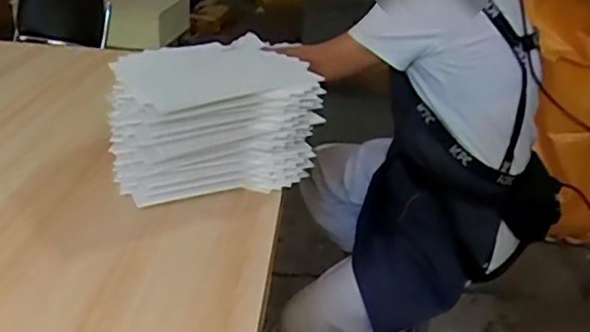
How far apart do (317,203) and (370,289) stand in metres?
0.444

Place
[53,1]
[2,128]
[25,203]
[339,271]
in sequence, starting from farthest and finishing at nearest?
[53,1], [339,271], [2,128], [25,203]

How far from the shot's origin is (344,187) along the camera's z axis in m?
1.488

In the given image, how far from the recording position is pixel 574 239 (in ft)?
7.519

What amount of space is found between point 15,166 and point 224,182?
0.326 metres

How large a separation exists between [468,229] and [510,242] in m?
0.101

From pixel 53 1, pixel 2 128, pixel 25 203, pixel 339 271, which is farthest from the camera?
pixel 53 1

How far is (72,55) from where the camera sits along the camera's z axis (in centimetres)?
151.6

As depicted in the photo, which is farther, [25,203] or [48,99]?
[48,99]

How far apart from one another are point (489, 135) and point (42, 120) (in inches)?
31.77

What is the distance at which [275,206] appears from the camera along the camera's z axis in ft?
2.825

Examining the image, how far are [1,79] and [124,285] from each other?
0.811m

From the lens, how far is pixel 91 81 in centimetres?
130.3

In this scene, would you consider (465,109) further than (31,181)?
Yes

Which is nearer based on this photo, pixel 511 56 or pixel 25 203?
pixel 25 203

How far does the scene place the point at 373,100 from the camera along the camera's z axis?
1.367m

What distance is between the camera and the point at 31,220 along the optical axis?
800 millimetres

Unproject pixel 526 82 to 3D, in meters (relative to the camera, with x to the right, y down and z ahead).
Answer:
(0.406, -0.147, 1.049)

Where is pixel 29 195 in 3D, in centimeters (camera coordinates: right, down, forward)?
(-37.8, 4.2, 85.2)

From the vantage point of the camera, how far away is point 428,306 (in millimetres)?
1113

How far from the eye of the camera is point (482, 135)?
42.46 inches

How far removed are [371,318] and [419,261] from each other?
0.150 meters

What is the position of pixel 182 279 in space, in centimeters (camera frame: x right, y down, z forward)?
(-13.5, 13.6, 71.6)
